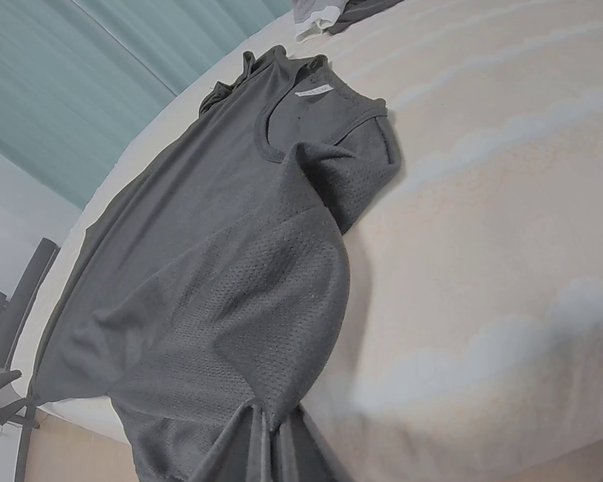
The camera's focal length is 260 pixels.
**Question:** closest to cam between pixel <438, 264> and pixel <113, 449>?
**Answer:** Pixel <438, 264>

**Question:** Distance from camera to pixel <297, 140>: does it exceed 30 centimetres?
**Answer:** No

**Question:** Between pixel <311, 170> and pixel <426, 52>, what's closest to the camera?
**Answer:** Pixel <311, 170>

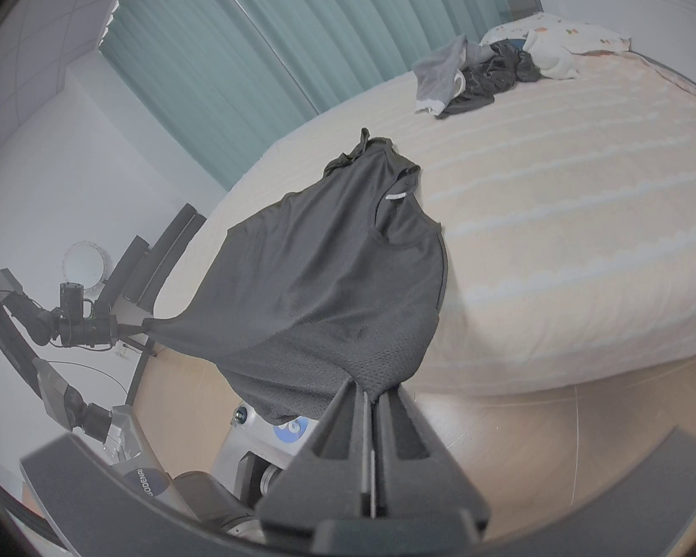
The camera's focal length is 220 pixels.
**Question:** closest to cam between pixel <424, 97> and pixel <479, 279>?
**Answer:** Pixel <479, 279>

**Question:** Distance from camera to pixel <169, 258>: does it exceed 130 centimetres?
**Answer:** Yes

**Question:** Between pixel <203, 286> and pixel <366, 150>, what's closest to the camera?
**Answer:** Pixel <366, 150>

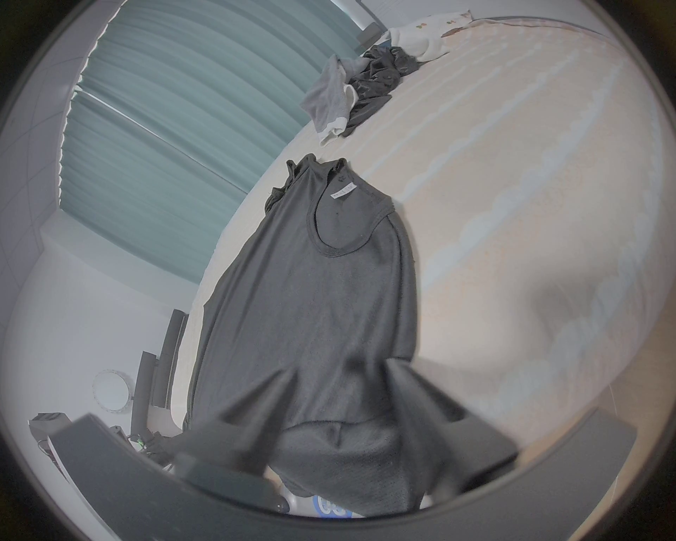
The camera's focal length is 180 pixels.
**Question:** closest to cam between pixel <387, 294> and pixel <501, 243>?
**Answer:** Pixel <501, 243>

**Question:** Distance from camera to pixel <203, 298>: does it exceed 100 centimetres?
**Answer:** No

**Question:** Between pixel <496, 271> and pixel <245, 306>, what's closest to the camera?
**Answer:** Pixel <496, 271>

